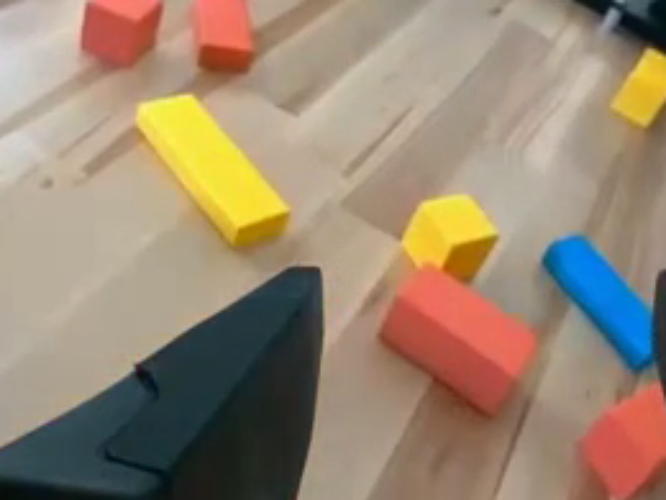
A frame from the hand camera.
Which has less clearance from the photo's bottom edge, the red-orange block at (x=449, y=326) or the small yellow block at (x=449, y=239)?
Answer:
The red-orange block
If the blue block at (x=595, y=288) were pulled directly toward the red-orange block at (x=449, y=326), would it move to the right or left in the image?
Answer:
Left
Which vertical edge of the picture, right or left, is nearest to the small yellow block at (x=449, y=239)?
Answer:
Right
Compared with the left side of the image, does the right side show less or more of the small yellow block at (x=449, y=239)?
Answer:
More
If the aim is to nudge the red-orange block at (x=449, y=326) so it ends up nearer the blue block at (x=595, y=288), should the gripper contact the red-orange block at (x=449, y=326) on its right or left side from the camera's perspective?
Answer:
Left
